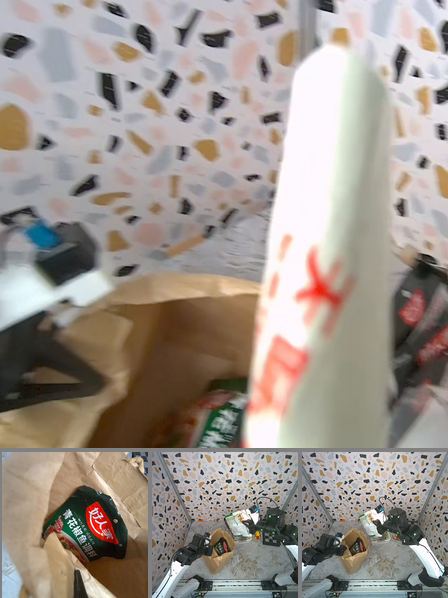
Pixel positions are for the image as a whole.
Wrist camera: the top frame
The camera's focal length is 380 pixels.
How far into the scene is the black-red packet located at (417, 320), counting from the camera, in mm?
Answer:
That's 392 mm.
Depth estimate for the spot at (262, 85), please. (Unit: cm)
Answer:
Close to 80.4 cm.
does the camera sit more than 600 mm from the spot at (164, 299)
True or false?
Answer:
false
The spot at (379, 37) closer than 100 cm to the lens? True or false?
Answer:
true
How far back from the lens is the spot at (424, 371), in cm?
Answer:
39.1 cm or so.
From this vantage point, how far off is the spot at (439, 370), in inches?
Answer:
15.9 in.
